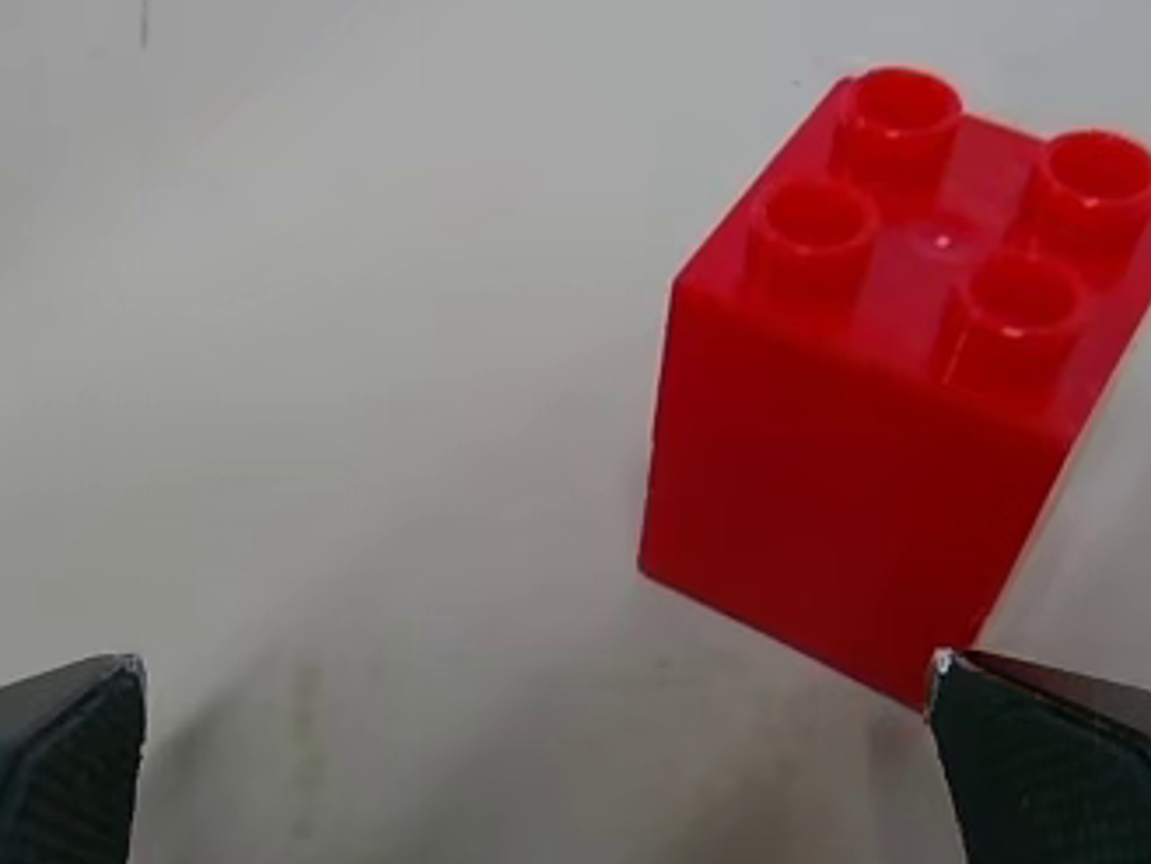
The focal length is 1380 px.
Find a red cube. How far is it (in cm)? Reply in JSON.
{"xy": [904, 323], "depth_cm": 10.8}
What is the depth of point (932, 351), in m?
0.106
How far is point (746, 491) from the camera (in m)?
0.121
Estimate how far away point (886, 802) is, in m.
0.123
